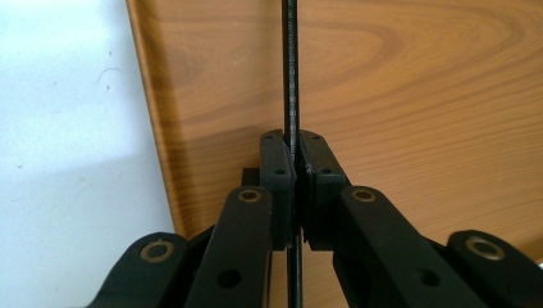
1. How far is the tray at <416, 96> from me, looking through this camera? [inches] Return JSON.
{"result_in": 5.4}
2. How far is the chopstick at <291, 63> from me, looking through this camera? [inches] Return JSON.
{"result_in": 3.5}
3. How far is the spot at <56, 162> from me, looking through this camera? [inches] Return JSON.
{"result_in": 3.8}
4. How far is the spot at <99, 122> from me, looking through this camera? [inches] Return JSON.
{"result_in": 4.0}
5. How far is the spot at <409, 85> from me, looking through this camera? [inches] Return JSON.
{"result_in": 5.3}
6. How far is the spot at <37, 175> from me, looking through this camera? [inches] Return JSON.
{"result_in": 3.8}
